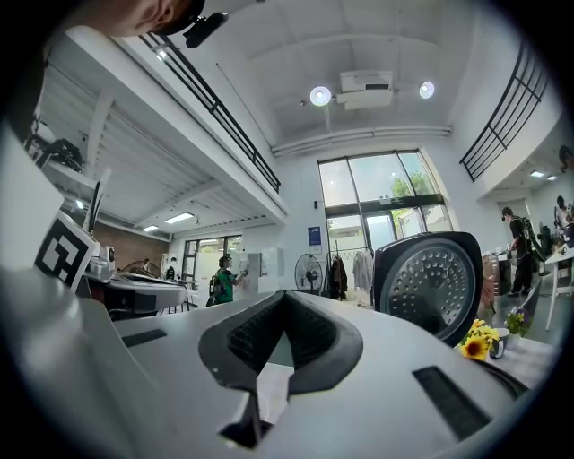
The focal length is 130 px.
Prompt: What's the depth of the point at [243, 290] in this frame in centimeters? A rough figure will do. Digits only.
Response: 291

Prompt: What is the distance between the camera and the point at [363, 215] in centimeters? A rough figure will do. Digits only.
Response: 315

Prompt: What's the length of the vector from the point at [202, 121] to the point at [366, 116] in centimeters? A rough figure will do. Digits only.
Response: 484

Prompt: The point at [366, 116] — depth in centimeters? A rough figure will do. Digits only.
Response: 331

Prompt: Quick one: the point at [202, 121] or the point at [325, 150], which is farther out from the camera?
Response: point at [325, 150]

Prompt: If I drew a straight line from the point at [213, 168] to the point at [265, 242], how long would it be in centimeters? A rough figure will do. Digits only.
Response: 240

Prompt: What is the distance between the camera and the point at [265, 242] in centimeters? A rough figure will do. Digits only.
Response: 358

